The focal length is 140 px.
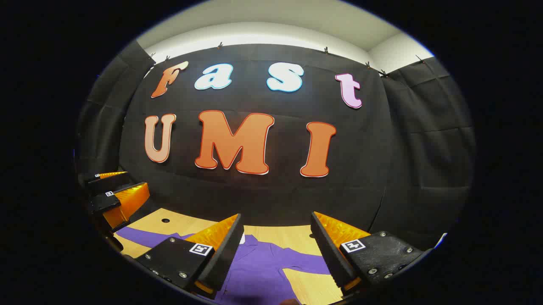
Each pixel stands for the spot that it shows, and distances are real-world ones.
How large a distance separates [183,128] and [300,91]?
0.598 meters

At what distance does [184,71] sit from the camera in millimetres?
508

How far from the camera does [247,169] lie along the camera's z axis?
1.985 feet

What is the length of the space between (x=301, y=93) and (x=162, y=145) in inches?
30.28

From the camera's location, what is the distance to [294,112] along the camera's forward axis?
583 millimetres

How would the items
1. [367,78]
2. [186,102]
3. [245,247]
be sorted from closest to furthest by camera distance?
[245,247] < [186,102] < [367,78]

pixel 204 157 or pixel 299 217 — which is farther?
pixel 299 217

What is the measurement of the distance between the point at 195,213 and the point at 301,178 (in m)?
0.649

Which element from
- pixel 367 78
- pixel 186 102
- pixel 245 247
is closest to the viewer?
pixel 245 247

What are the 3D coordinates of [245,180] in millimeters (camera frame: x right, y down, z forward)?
(-124, 128, 623)

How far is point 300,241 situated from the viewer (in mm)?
544

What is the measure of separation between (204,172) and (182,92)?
50.0 centimetres

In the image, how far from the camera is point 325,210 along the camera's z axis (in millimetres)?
724

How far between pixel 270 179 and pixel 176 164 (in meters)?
0.493

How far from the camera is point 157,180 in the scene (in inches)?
22.34

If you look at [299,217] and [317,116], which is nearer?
[317,116]

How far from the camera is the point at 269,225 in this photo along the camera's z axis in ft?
2.346

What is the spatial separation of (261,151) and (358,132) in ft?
1.792

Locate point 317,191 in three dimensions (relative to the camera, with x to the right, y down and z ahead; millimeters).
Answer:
(247, 217, 685)

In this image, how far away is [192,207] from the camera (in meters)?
0.638

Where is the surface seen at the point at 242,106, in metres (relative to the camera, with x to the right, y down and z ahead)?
(-0.130, -0.248, 0.557)

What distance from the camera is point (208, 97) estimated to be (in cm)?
54.1

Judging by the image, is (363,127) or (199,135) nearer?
(199,135)
